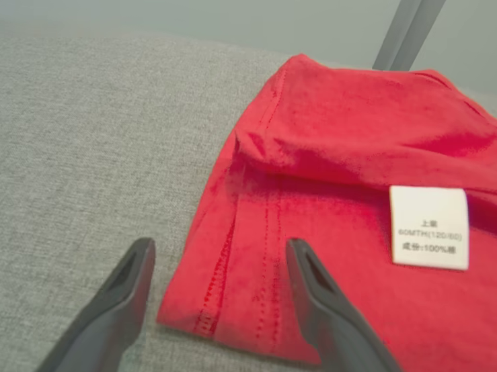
Robot gripper fingers open to 2 inches: is the small white label narrow enough to fit between them? Answer yes or no.
Yes

Considering only horizontal position, should the small white label be moved right or left to be centred in the frame?
Left

